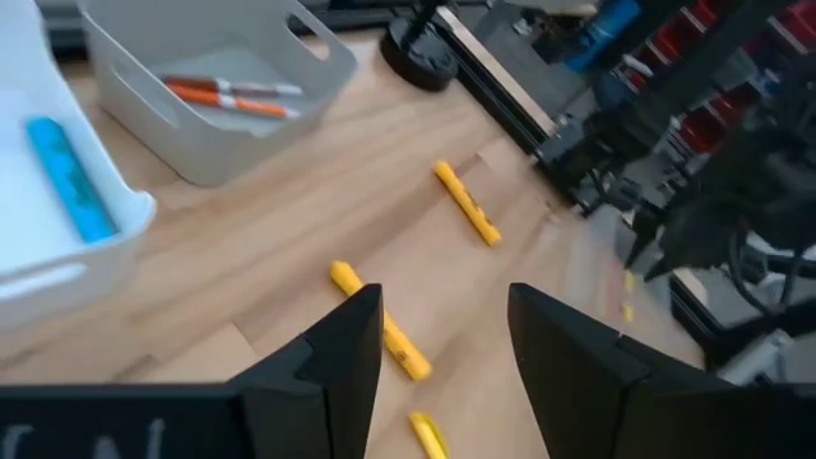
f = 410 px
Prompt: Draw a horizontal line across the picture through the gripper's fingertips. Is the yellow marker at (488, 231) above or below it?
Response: Above

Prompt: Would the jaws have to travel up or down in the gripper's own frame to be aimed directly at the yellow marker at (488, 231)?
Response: Down

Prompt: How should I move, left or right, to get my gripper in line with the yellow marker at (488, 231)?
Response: right

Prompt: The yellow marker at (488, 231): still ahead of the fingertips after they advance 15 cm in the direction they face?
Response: Yes

